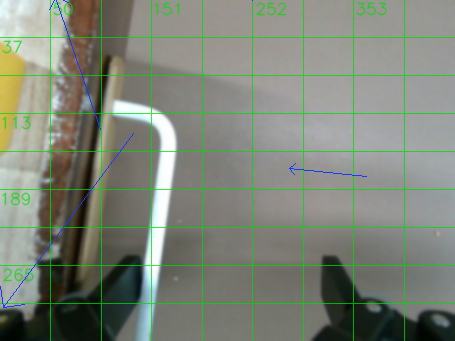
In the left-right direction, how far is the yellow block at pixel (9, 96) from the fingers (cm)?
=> 11.3 centimeters to the left, more or less.
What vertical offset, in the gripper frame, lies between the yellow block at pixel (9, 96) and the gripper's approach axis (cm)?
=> Moving 9.4 centimeters up aligns it.
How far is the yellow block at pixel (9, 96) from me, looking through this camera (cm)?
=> About 15.3 centimeters from the camera.
